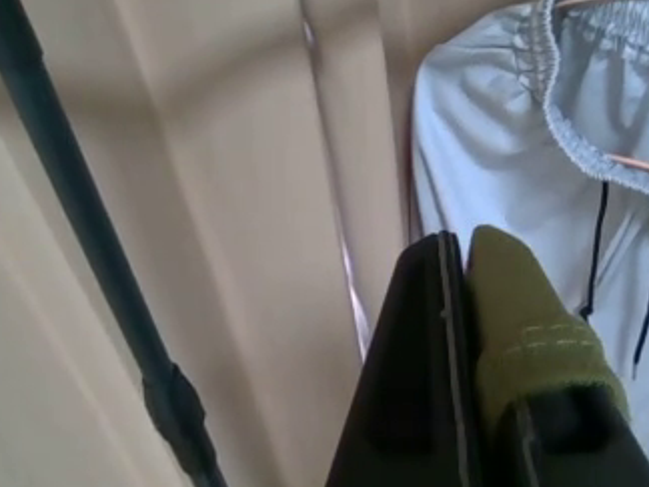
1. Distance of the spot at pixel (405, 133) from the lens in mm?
502 millimetres.
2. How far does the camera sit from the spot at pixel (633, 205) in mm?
418 millimetres.
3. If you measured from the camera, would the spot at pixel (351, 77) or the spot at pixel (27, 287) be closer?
The spot at pixel (351, 77).
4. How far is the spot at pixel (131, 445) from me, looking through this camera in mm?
679 millimetres.
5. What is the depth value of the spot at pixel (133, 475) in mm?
713 millimetres.
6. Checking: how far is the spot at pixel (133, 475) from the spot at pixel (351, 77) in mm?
499 millimetres.
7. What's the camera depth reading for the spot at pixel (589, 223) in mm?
460 millimetres.
